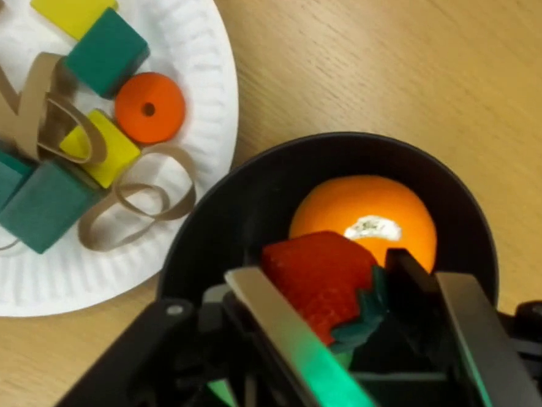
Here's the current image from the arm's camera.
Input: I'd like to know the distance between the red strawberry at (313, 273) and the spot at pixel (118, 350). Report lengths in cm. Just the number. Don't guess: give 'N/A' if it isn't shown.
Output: 6.7
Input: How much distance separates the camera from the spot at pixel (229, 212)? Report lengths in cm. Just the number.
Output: 24.8
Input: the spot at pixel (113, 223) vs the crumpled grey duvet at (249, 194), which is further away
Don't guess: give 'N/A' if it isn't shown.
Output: N/A
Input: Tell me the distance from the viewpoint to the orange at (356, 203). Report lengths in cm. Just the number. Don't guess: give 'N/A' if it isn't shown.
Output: 21.7
